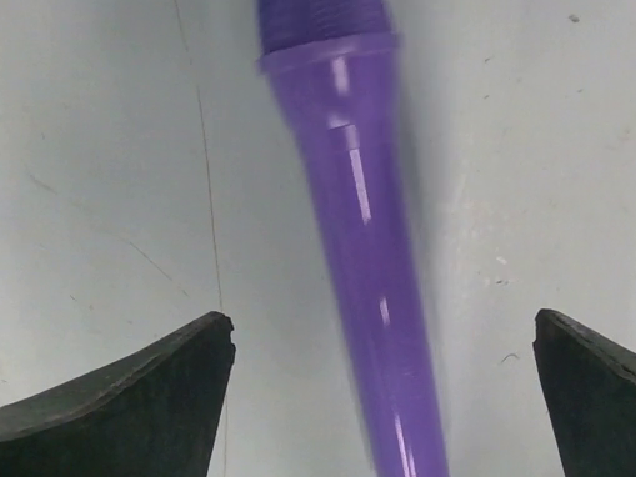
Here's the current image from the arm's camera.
Say the depth of pixel (369, 354).
19.6cm

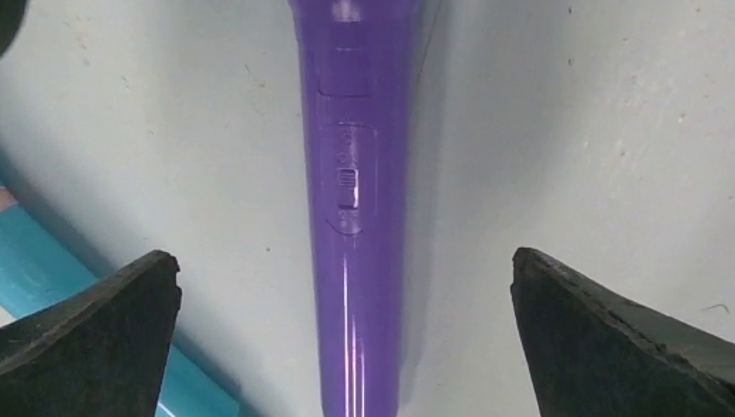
Say the depth of pixel (300, 53).
18.3cm

